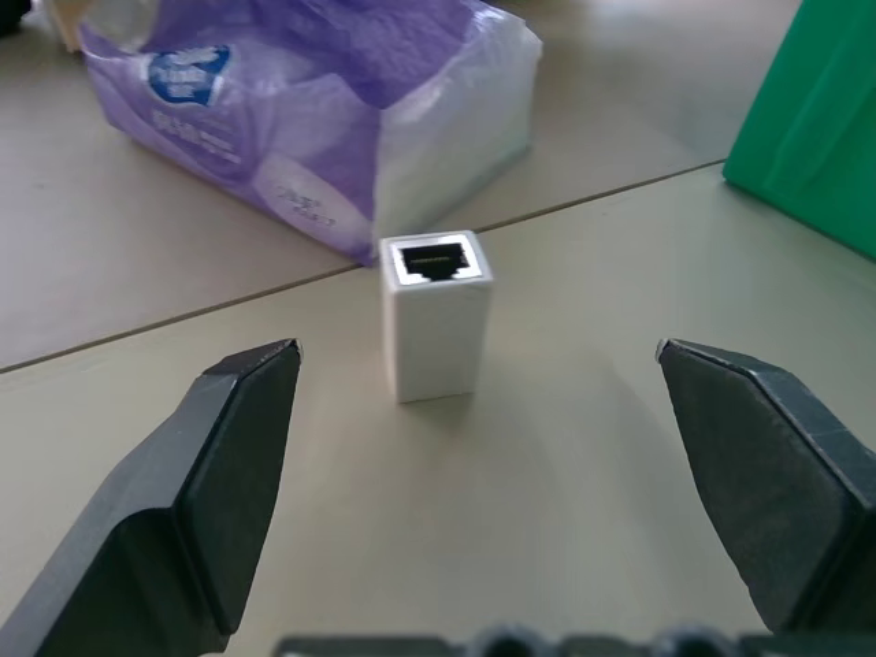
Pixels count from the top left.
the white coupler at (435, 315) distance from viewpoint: 4in
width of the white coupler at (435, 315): 1in
